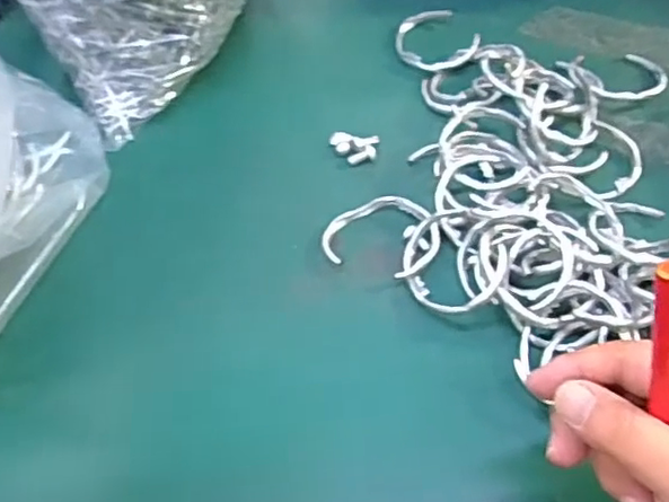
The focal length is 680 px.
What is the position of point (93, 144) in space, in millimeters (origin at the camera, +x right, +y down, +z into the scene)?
(-161, -71, 470)

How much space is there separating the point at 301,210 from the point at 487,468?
0.19 metres

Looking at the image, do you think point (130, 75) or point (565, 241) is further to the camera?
point (130, 75)

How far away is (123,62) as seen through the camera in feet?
1.52

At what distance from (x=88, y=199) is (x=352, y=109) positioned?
18.2 cm

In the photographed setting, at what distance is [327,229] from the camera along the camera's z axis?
16.10 inches

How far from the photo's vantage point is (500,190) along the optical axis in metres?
0.41

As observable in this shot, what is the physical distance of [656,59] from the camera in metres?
0.47

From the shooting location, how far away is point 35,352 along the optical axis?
1.274ft

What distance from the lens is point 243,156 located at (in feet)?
1.50

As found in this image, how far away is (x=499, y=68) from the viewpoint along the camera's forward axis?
46.5 centimetres

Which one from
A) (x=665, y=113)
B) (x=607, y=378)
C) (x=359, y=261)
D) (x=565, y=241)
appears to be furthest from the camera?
(x=665, y=113)

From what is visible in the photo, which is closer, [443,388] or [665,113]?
[443,388]

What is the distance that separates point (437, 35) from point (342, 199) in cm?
16.6

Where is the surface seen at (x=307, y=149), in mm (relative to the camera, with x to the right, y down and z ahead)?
(-18, -68, 455)

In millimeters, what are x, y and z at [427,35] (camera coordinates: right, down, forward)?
(69, -162, 502)

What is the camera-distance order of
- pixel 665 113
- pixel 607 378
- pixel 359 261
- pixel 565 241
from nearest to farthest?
pixel 607 378 → pixel 565 241 → pixel 359 261 → pixel 665 113

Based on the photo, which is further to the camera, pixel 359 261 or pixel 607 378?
pixel 359 261

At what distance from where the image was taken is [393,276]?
388 mm

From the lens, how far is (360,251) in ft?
1.31

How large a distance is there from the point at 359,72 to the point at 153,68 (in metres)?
0.14

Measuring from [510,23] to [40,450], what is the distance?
1.382 ft

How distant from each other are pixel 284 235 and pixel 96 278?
0.11 meters
